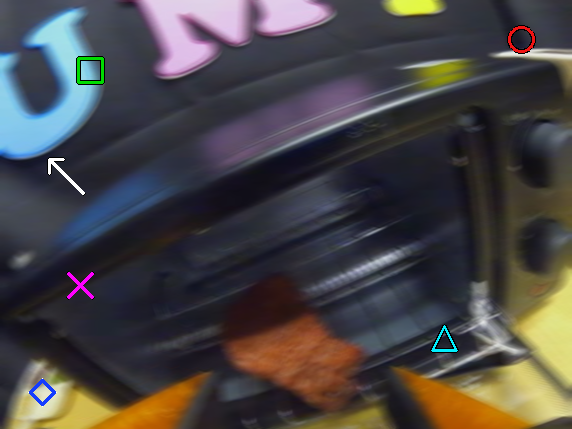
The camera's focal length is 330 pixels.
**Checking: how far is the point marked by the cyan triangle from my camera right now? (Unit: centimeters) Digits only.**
17

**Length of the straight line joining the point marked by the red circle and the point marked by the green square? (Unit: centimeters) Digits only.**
109

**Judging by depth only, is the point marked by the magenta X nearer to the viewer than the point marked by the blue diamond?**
Yes

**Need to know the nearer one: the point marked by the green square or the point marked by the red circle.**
point marked by the green square

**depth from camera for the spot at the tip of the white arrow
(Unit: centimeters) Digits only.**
55

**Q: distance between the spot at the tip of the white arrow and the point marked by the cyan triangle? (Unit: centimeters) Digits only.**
73

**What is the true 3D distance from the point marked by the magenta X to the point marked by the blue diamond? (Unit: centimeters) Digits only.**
39

